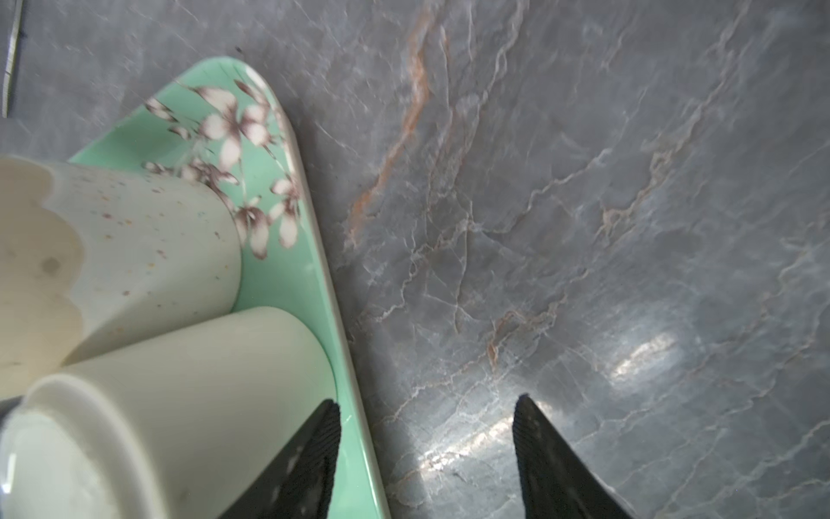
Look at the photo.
Suppose you stand behind the camera facing the same way. Which shoulder, left or right, is the green tray at column 211, row 132 closer to?
Left.
Would turning the camera left swing it away from or toward the cream mug at column 122, row 260?
Toward.
